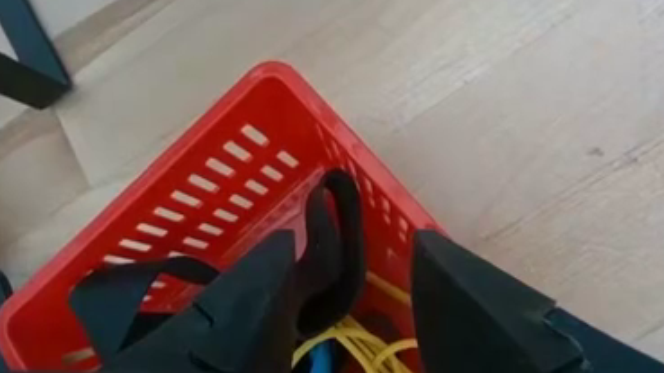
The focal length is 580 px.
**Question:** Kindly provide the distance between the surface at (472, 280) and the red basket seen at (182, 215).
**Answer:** 11.4 cm.

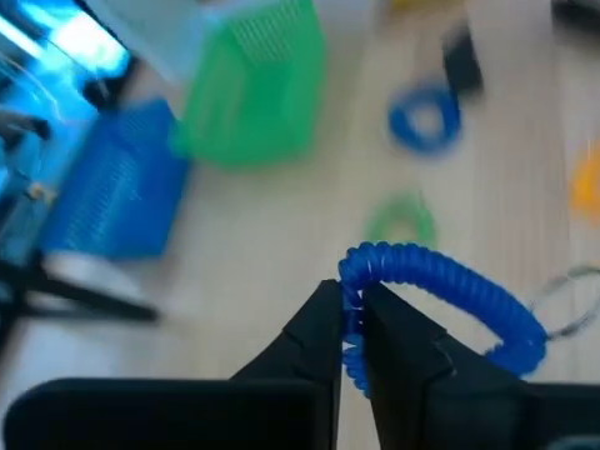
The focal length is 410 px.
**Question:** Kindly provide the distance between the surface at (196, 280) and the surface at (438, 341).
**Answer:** 28.5 cm.

